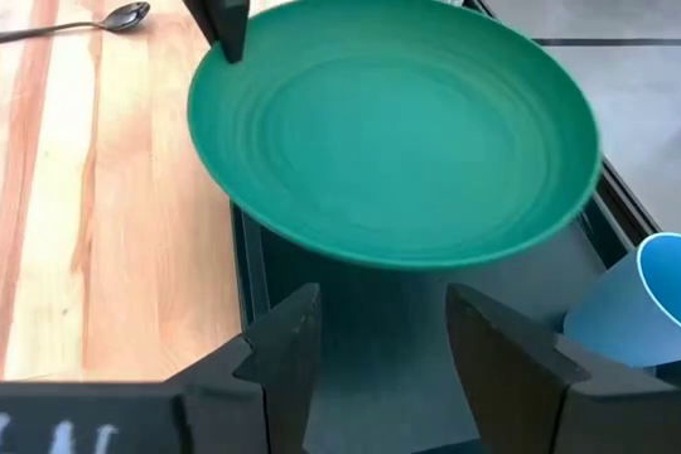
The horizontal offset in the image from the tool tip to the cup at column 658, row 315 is 18 cm to the right.
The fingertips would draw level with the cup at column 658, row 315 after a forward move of 12 cm.
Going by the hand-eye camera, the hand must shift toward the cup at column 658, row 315 down.
